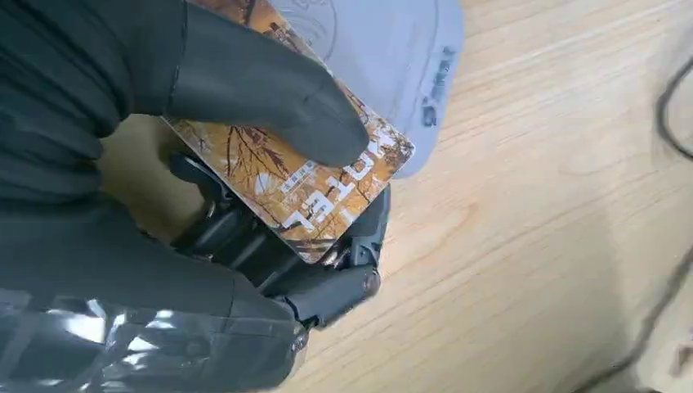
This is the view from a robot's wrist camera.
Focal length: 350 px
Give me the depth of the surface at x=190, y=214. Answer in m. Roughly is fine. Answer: 0.18
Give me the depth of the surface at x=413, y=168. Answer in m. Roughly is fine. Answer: 0.20
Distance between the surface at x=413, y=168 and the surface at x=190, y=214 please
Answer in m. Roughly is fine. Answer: 0.12
